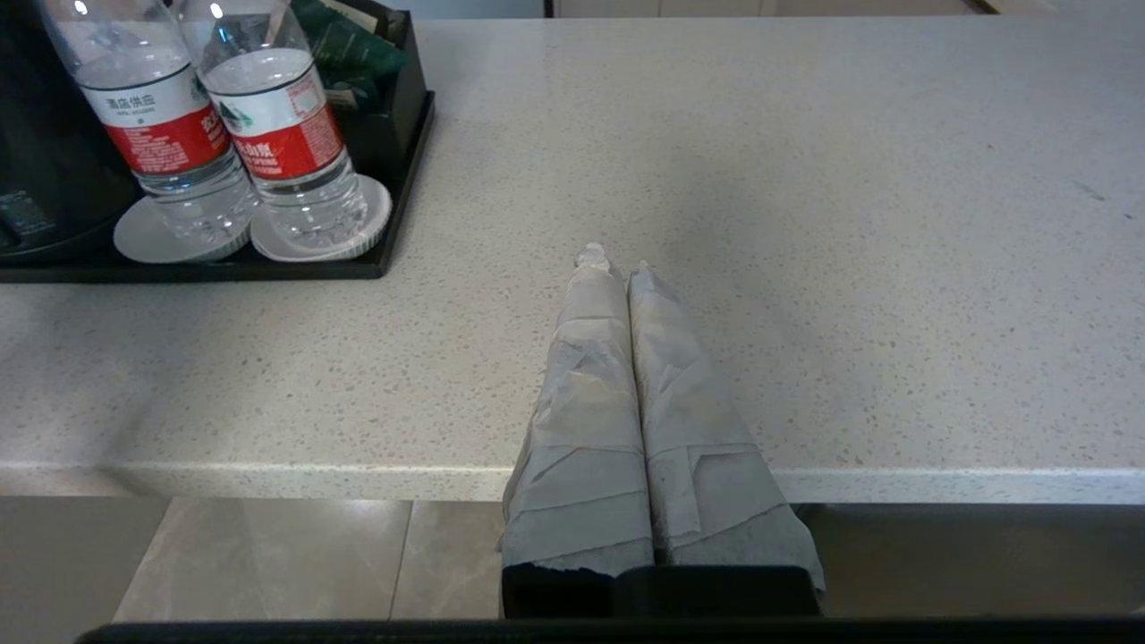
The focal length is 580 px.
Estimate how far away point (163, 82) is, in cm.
33.4
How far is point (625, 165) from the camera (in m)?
0.434
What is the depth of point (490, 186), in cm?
41.5
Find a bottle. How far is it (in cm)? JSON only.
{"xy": [244, 37], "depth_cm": 29.7}
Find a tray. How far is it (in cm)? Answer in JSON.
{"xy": [101, 266], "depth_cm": 36.5}
